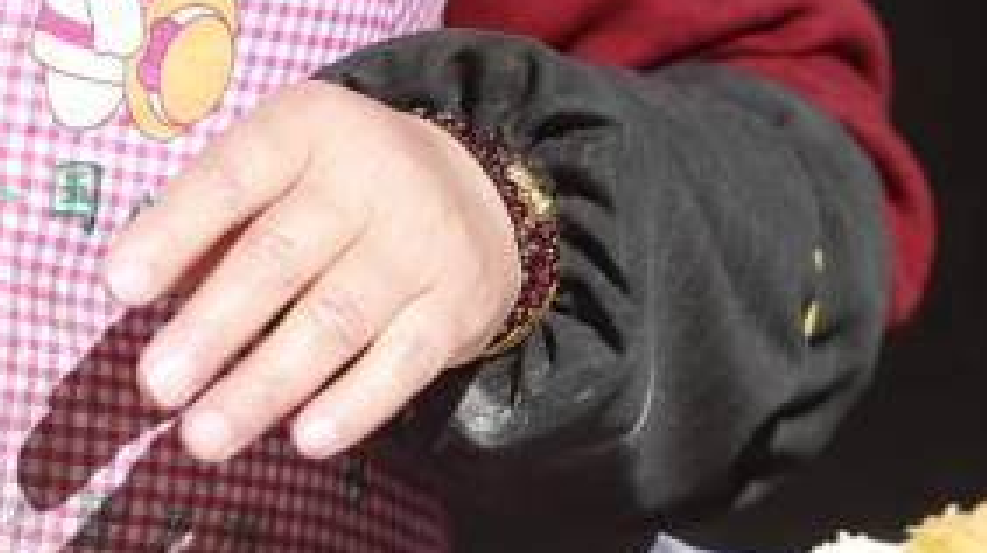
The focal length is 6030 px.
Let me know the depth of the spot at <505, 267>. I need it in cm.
158.9cm
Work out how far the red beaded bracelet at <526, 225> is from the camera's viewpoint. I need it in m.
1.613m
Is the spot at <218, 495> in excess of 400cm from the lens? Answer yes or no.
no
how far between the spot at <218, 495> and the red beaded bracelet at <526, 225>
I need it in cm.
12.9cm
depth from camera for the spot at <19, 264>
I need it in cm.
162.5cm
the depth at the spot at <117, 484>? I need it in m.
1.651m
